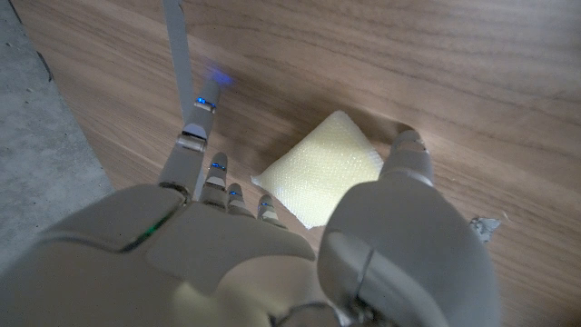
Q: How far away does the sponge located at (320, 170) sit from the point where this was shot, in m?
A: 0.160 metres
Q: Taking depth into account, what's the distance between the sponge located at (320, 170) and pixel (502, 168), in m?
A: 0.111 metres
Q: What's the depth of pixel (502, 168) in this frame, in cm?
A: 12.1 centimetres
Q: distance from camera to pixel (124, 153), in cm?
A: 29.3 centimetres
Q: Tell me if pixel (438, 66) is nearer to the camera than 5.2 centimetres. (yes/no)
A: No
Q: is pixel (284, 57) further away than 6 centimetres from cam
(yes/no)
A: Yes
